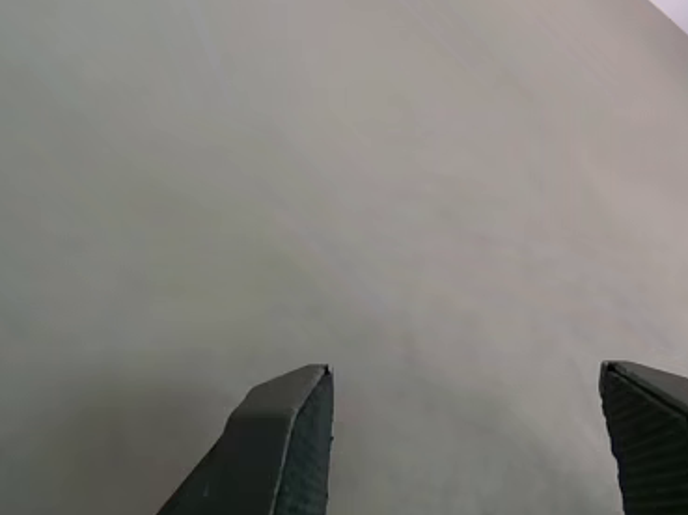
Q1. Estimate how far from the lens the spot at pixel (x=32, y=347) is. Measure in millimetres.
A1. 116 mm

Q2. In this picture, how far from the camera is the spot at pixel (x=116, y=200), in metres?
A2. 0.146 m

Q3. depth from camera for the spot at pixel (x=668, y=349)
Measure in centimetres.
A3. 26.2 cm

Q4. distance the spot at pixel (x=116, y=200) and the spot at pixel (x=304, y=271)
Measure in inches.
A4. 1.7 in

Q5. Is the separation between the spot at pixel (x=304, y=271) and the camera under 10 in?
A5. yes

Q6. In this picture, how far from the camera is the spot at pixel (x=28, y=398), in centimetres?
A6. 11.0 cm

